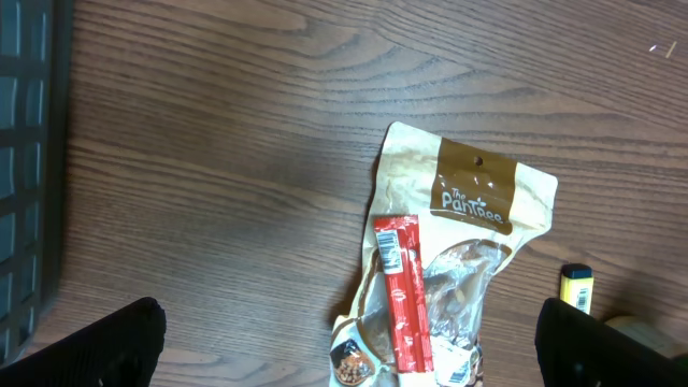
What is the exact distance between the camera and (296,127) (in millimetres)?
263

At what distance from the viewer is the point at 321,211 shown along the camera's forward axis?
0.921 ft

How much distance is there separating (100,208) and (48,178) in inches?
1.66

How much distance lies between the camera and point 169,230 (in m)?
0.270

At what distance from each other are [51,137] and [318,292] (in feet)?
0.715

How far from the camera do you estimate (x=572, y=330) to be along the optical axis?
7.7 centimetres

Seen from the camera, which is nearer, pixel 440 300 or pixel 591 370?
pixel 591 370

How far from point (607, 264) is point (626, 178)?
82 millimetres

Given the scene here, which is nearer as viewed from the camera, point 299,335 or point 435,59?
point 435,59

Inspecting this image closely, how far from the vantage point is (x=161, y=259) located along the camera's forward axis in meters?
0.275

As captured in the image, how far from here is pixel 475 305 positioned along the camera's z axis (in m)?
0.288

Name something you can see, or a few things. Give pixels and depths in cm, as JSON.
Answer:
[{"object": "red stick pack", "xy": [401, 290], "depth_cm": 26.5}, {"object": "pouch", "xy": [349, 355], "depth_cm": 28.7}]

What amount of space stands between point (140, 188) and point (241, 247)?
8.7 cm

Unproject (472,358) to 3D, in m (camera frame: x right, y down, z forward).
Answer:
(0.106, 0.137, 0.291)

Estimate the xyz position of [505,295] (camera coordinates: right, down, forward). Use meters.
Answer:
(0.147, 0.092, 0.318)

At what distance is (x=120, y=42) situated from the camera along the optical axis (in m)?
0.237

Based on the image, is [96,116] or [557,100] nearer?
[96,116]

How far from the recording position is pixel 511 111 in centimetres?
27.9
